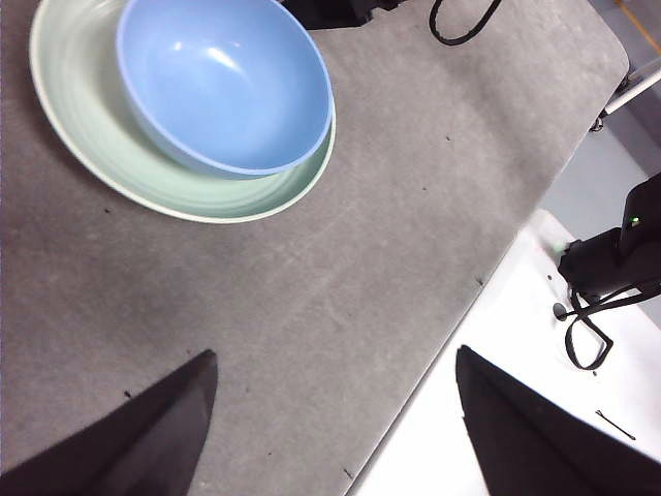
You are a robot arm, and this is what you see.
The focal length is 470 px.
**Question:** To have my jaws aim straight at the green plate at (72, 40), which way in my camera view: up or down?
**Answer:** up

**Question:** Lateral offset, tool tip to the blue bowl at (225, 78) in centimetres?
**Answer:** 9.5 to the left

**Question:** Which way is the green plate, left or right of the gripper jaws?
**Answer:** left

**Question:** how far up or down should you move the gripper, in its own frame, to line up on the blue bowl in centimetres?
**Answer:** 6.7 up

**Question:** How far off is the blue bowl from whoever took this picture in centimetres? Number only.
**Answer:** 39.3

**Question:** What is the depth gap between the gripper fingertips and the green plate, along the approach direction only in centimetres? Number only.
**Answer:** 24.5

